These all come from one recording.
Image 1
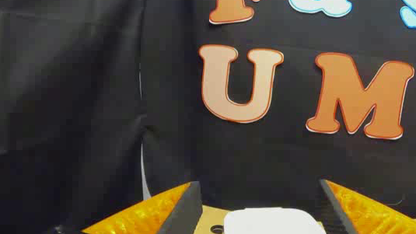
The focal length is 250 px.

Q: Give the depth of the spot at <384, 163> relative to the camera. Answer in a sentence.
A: The distance between the lens and the spot at <384, 163> is 71.8 centimeters.
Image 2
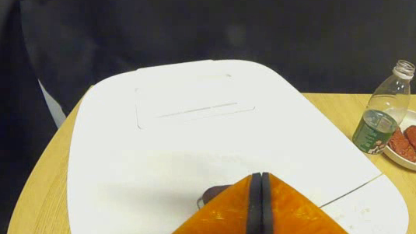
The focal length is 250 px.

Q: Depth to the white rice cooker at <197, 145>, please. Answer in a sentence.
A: The distance from the camera to the white rice cooker at <197, 145> is 21.5 centimeters.
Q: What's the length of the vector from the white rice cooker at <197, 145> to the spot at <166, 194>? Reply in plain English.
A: Straight-line distance, the white rice cooker at <197, 145> to the spot at <166, 194>: 5.8 centimeters.
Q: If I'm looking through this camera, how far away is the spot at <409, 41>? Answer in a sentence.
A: The distance between the lens and the spot at <409, 41> is 47.6 centimeters.
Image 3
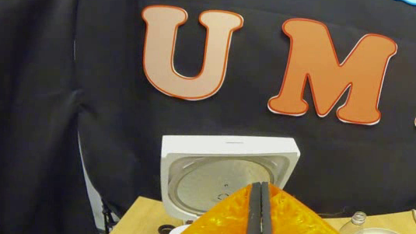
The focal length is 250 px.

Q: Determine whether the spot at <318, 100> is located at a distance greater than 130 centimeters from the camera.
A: no
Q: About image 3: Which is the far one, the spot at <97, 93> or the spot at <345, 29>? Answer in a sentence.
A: Checking the spot at <97, 93> against the spot at <345, 29>, the farther from the camera turns out to be the spot at <97, 93>.
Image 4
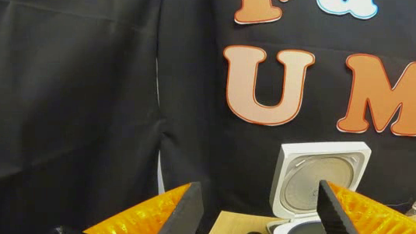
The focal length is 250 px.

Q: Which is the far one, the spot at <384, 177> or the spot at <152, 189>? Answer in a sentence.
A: Between the spot at <384, 177> and the spot at <152, 189>, the object deeper in the scene is the spot at <152, 189>.
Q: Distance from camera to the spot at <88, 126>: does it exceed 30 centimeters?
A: yes
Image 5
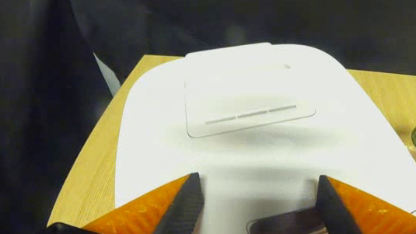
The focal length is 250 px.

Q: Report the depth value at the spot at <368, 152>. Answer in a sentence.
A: The z-distance from the camera to the spot at <368, 152> is 14.6 centimeters.
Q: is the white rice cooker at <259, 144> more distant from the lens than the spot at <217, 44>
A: no
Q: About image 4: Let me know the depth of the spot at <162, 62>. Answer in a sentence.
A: From the lens, the spot at <162, 62> is about 99.9 centimeters away.
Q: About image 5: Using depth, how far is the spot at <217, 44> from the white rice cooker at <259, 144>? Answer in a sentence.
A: The direct distance between the spot at <217, 44> and the white rice cooker at <259, 144> works out to 51.0 centimeters.
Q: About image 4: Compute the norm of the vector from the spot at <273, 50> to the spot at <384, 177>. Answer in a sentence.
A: The distance from the spot at <273, 50> to the spot at <384, 177> is 69.0 centimeters.
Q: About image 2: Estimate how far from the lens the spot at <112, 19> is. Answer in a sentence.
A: The distance between the camera and the spot at <112, 19> comes out to 58.2 centimeters.
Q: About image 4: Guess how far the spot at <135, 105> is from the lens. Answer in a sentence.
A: The depth of the spot at <135, 105> is 89.4 centimeters.
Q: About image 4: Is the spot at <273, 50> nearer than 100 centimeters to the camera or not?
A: yes
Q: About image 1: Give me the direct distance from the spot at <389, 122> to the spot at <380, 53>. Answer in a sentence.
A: The spot at <380, 53> lies at a distance from the spot at <389, 122> of about 27.5 centimeters.
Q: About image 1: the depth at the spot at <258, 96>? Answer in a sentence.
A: The estimated depth of the spot at <258, 96> from the camera is 86.6 centimeters.
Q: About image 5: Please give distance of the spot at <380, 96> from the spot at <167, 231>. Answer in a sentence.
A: From the spot at <380, 96> to the spot at <167, 231> it is 47.3 centimeters.
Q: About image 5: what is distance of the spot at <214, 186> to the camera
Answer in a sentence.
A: The distance between the camera and the spot at <214, 186> comes out to 16.4 centimeters.
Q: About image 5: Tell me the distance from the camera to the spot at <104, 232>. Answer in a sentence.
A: The spot at <104, 232> appears at a camera distance of 9.1 centimeters.
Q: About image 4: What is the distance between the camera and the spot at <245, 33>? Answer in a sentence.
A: The scene depth at the spot at <245, 33> is 85.4 centimeters.
